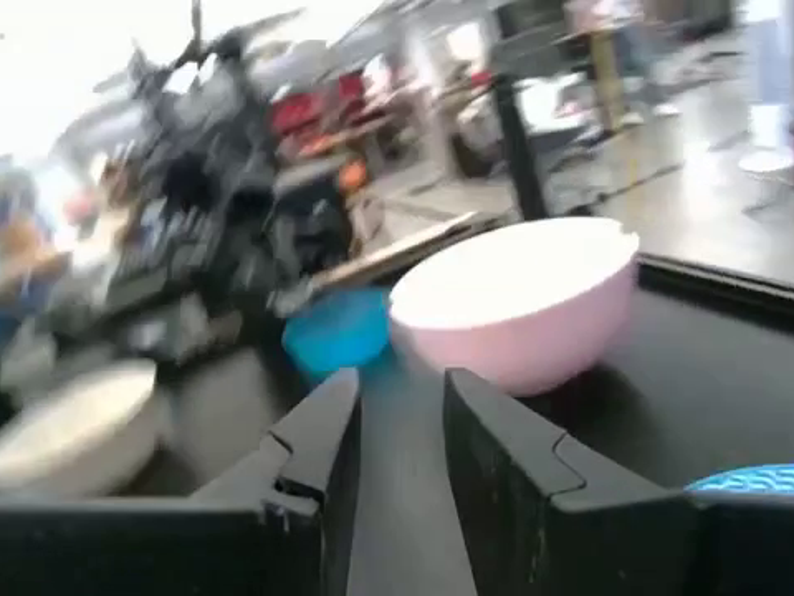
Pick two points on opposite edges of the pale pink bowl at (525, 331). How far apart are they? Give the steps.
Actual span ≈ 16.8 cm
Opposite edges: (391, 307), (627, 307)
Span in pixels = 627 − 391 = 236 px
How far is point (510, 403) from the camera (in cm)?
8.5
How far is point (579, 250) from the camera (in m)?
0.429
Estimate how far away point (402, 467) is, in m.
0.362
